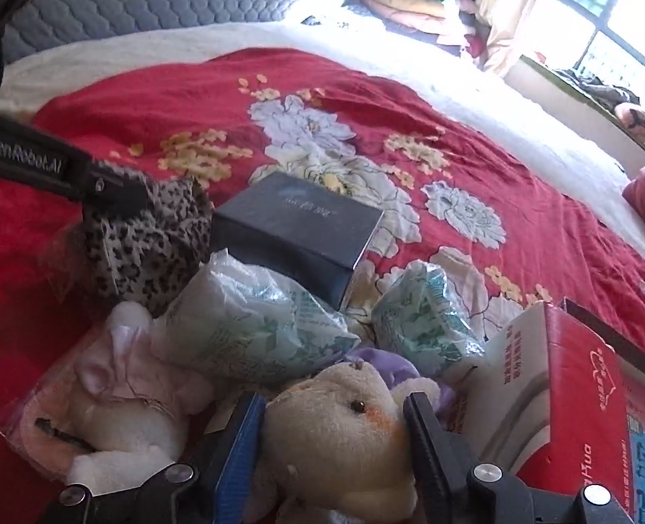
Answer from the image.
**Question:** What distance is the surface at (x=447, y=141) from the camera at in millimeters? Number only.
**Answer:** 503

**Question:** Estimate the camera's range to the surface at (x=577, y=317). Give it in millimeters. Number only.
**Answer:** 264

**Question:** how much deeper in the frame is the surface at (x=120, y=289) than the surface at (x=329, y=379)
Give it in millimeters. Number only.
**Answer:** 43

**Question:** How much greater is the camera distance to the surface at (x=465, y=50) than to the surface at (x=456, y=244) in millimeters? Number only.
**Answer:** 1326

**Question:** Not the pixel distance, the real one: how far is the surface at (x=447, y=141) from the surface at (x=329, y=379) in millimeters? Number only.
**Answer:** 474

